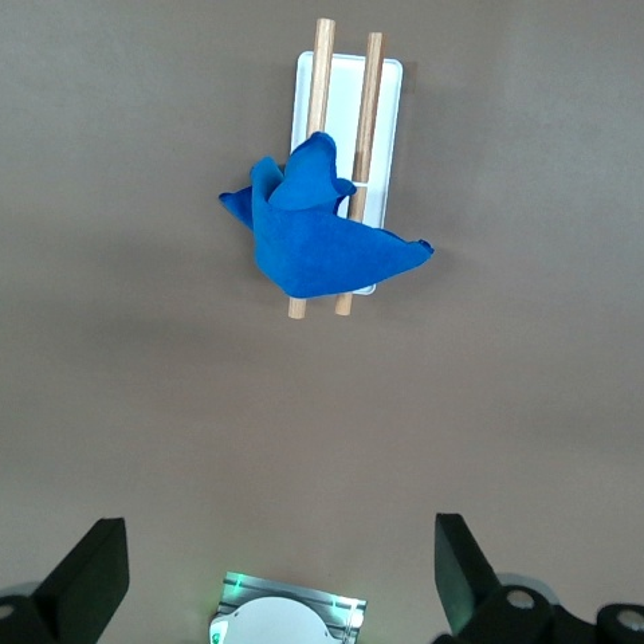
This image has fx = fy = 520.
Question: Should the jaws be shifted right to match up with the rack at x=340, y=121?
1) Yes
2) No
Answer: 1

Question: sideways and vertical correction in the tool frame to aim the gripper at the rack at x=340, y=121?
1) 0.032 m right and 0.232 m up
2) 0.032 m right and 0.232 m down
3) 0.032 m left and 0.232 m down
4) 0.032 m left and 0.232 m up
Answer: 1

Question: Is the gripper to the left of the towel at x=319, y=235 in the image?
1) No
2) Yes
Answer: 2

